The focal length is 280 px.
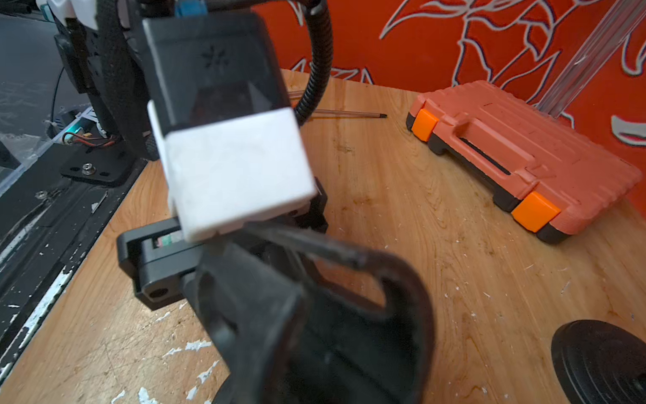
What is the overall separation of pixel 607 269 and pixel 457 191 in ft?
0.61

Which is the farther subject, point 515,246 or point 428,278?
point 515,246

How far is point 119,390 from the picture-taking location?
0.20 meters

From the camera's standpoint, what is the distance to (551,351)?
0.29 meters

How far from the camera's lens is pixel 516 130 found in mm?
453

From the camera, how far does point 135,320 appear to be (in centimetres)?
22.7

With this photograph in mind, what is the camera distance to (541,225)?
37.9 centimetres

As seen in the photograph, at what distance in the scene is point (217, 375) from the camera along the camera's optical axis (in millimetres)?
216

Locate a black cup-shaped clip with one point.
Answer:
(319, 323)

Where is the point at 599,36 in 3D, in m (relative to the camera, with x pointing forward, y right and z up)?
(0.591, 0.512, 0.288)

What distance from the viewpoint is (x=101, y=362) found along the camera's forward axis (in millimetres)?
203

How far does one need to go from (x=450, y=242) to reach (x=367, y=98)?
1.037 feet

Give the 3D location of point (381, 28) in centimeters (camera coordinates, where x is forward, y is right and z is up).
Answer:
(58.7, 11.4, 32.4)

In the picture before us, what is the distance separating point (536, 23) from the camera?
0.59 metres

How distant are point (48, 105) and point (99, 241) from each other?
268 mm

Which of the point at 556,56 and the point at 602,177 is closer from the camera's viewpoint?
the point at 602,177

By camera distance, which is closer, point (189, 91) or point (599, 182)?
point (189, 91)

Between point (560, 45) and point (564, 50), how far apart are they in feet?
0.04
